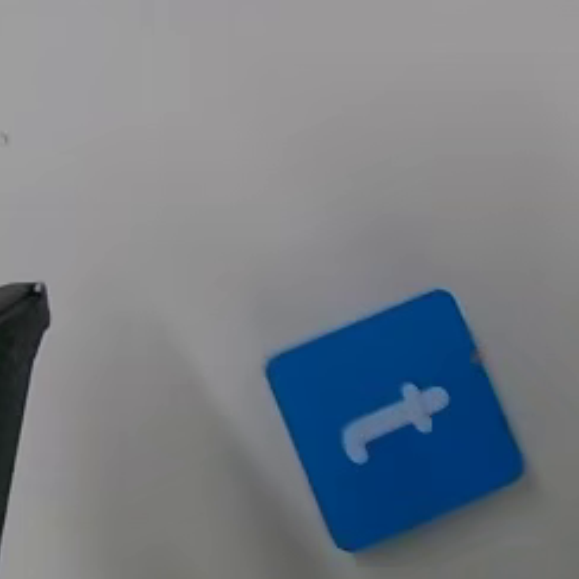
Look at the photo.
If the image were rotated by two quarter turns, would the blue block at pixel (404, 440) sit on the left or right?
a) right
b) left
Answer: b) left
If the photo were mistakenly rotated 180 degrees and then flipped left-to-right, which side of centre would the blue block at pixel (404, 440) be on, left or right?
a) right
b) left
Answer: a) right
